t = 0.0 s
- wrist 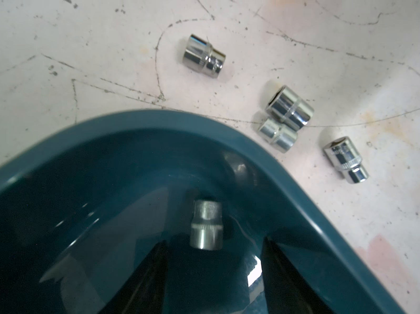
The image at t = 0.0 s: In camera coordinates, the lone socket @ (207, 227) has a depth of four inches.
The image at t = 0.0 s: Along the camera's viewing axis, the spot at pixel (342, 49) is six inches out.
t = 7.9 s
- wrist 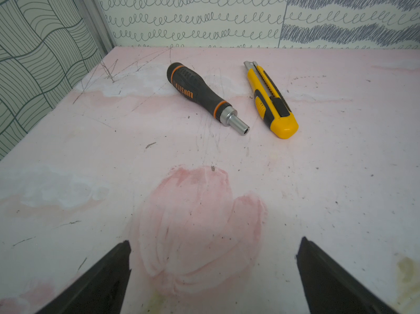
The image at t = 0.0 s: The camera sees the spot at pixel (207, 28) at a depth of five inches.
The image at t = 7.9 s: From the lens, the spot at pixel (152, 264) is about six inches away.
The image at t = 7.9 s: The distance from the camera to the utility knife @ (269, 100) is nine inches.
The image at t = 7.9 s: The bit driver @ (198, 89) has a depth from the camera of nine inches.
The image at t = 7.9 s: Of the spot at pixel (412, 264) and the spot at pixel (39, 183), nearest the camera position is the spot at pixel (412, 264).
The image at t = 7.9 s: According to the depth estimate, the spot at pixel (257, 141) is eight inches from the camera.
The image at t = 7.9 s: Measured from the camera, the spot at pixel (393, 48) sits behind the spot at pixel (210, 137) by five inches.
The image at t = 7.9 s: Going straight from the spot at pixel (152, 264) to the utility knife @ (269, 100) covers eight inches.
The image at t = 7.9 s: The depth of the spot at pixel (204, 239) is six inches.
